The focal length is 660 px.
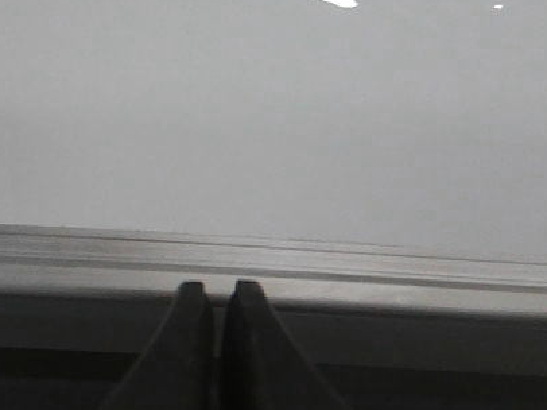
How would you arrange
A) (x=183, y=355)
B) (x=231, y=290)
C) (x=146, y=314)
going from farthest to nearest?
(x=146, y=314) → (x=231, y=290) → (x=183, y=355)

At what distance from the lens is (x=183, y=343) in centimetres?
9.1

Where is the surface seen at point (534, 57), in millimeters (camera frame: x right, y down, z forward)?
(82, -47, 214)

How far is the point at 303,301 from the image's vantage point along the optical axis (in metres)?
0.200

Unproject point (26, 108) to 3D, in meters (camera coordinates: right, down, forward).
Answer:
(-0.075, -0.029, 0.196)

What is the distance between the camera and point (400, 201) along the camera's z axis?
0.685 ft

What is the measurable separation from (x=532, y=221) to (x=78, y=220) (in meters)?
0.138

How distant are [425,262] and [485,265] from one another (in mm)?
18

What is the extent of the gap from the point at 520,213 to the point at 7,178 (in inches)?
6.16

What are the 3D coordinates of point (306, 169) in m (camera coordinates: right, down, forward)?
(0.010, -0.011, 0.206)

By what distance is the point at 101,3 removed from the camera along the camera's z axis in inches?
7.89

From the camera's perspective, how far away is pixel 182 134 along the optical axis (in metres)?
0.202

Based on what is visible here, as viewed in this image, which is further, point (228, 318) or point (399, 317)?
point (399, 317)

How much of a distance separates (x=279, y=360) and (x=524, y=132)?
0.153m

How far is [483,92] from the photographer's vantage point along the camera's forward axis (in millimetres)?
212

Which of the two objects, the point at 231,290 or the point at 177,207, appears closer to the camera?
the point at 231,290

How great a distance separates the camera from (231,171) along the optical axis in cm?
20.3

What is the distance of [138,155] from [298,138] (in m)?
0.050

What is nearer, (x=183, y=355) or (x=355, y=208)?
(x=183, y=355)

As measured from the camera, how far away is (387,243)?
0.208 metres

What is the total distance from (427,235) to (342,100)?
49 mm

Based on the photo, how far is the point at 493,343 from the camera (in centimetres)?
21.0

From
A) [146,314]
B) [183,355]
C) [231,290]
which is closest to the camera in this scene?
[183,355]
